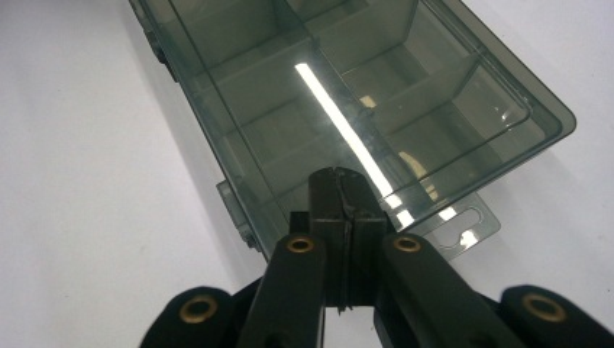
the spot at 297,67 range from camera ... 162 millimetres
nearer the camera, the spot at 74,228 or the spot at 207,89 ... The spot at 207,89
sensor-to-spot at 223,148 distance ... 126 millimetres
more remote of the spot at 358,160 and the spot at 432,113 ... The spot at 432,113
